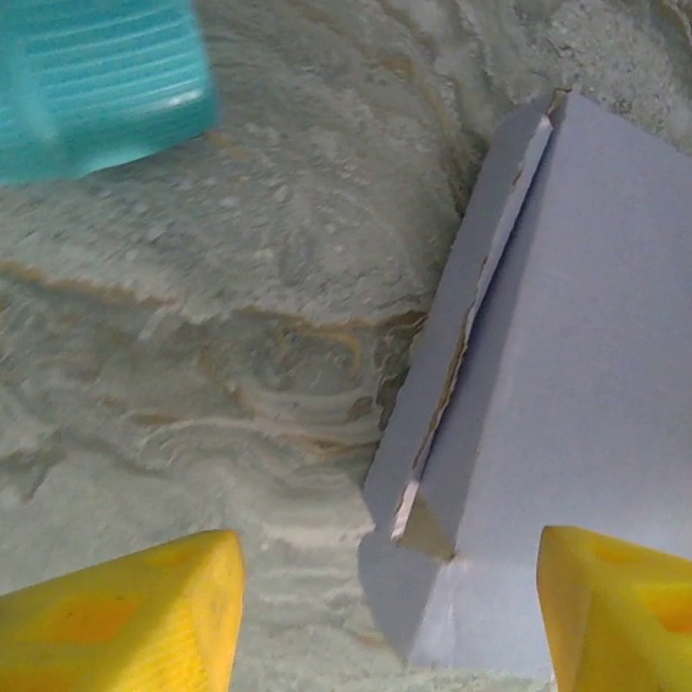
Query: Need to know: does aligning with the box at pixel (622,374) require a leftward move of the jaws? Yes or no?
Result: No
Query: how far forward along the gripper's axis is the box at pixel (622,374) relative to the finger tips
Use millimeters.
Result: 76 millimeters
